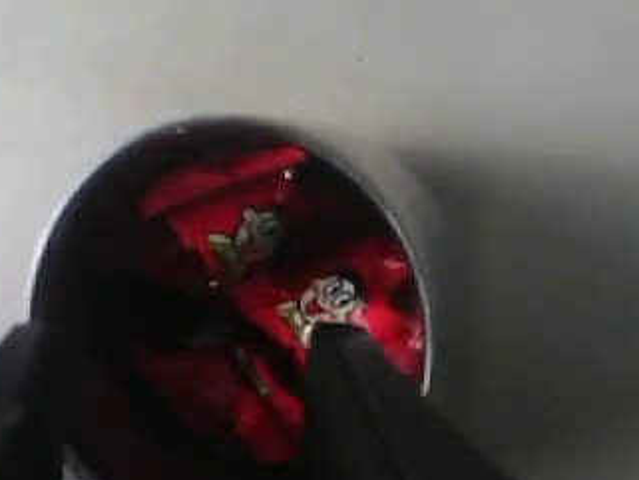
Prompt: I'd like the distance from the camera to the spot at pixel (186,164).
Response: Around 16.3 cm

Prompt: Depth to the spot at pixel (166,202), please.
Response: Around 16.7 cm

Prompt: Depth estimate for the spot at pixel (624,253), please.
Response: Around 21.6 cm

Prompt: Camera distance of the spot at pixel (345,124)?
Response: Around 22.6 cm

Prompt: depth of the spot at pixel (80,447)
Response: Around 15.9 cm

